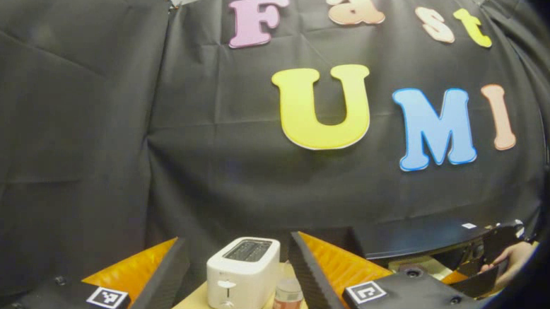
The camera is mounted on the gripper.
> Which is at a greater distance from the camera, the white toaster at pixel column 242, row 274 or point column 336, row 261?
Probably the white toaster at pixel column 242, row 274.
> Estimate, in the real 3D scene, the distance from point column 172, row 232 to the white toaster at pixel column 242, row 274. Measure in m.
Around 0.534m, point to point.
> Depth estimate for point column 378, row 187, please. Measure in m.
The camera is 0.716m from point column 378, row 187.
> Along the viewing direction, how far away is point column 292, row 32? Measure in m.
The depth is 0.861m.
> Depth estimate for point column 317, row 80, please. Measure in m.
It's 0.805m away.
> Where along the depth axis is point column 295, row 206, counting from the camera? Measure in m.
Depth: 0.763m.
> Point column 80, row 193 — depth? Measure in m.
I'd say 0.477m.
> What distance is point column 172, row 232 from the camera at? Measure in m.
About 0.805m.
